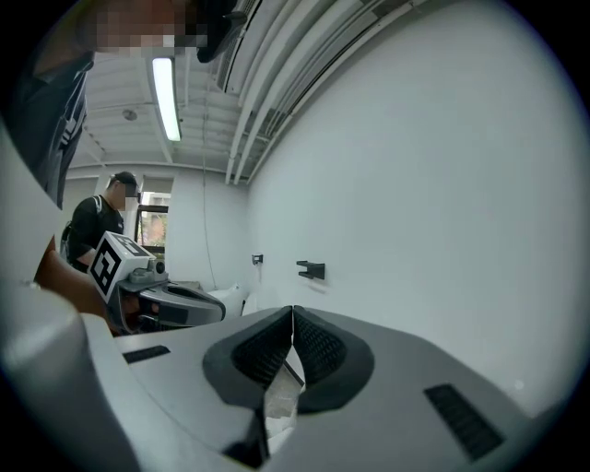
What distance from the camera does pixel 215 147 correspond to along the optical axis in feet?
6.079

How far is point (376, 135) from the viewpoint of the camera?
505mm

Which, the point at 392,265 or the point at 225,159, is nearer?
the point at 392,265

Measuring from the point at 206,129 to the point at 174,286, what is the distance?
2343 millimetres

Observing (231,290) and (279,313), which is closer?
(279,313)

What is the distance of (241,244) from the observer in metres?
2.631

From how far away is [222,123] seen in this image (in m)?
1.422

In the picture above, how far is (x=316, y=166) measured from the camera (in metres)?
0.884

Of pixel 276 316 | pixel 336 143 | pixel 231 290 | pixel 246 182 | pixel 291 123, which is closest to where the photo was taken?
pixel 276 316

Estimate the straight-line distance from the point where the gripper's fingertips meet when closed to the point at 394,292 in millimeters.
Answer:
527

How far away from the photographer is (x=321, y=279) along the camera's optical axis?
2.654ft

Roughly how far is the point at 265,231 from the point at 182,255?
5.759 feet

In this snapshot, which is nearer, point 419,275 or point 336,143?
point 419,275

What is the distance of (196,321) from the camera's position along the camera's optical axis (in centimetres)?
13.1

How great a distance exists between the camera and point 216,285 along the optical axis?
7.640 ft

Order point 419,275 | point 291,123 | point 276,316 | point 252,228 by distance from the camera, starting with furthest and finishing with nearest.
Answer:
1. point 252,228
2. point 291,123
3. point 419,275
4. point 276,316

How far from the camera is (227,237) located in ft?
8.270

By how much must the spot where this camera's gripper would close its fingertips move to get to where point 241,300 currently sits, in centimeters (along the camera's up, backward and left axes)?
(-91.4, -187.2, 81.9)

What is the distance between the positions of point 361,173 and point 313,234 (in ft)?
1.499

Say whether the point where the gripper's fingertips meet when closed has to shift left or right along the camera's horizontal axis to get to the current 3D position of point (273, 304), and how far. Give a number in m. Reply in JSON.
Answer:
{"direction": "left", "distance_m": 0.218}

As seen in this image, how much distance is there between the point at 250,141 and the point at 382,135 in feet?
5.015

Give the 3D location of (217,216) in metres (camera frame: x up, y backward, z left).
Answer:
(0.431, -2.470, 1.490)

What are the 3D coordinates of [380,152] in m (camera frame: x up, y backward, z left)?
(0.378, -0.499, -0.376)

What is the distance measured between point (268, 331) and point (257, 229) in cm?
198.2

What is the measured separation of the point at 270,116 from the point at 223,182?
184.4 centimetres

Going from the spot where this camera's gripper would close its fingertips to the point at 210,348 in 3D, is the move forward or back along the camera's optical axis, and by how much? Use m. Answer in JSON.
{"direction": "back", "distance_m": 0.060}

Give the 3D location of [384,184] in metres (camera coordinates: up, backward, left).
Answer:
(0.221, -0.494, -0.371)
